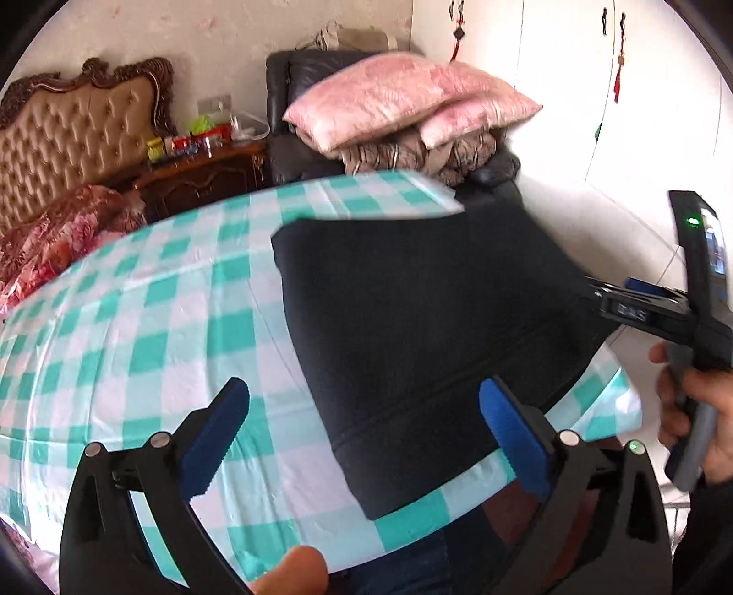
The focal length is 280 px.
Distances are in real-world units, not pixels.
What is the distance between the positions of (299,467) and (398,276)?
21.4 cm

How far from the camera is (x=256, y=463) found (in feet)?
0.647

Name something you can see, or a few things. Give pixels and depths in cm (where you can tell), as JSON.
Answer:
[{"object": "tufted headboard", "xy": [73, 137]}, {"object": "black pants", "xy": [425, 330], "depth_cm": 26.2}, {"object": "teal-and-white checked tablecloth", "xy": [151, 330], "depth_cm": 28.5}, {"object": "cluttered wooden nightstand", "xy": [201, 169], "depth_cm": 86.5}]

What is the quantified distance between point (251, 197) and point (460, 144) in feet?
2.321

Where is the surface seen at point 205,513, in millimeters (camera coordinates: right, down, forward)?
(-133, 177, 157)

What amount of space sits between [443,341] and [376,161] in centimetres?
66.7

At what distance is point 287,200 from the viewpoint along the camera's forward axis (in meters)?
0.506

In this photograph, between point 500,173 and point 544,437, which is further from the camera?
point 500,173

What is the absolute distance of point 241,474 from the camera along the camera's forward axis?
0.620ft

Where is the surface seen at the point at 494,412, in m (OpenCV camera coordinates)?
(0.049, 0.042, 0.093)

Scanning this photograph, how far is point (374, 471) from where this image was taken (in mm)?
183

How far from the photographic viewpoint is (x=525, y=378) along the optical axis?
0.230 m

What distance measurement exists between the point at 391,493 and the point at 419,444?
44 mm

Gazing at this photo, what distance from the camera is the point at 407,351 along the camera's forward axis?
0.248m

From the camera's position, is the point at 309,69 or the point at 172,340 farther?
the point at 309,69

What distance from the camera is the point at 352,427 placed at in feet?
0.677

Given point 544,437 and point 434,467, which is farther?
point 434,467

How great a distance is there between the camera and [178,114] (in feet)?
3.091
